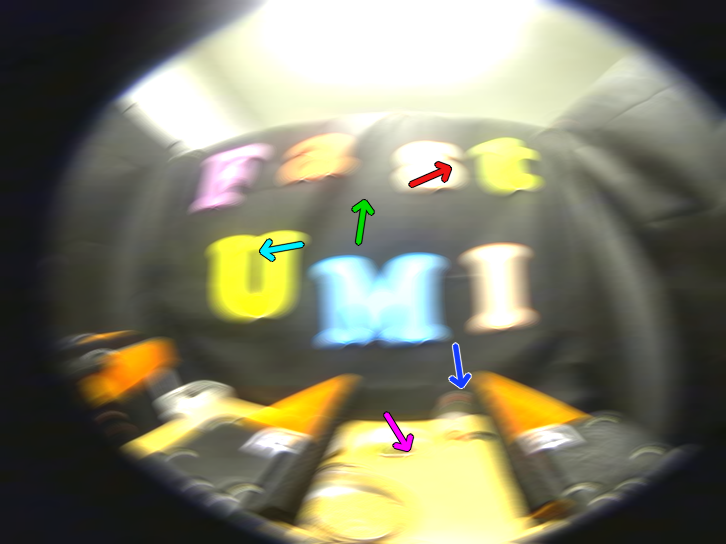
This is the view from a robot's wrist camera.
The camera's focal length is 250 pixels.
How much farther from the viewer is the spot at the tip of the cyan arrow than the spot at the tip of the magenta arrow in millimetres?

300 mm

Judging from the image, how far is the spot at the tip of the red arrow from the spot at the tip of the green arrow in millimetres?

334 mm

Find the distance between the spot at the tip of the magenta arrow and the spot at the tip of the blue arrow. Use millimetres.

293 mm

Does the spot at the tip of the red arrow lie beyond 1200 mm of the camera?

no

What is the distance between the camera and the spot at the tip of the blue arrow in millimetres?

653 mm

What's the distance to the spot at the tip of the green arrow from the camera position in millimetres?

778 mm

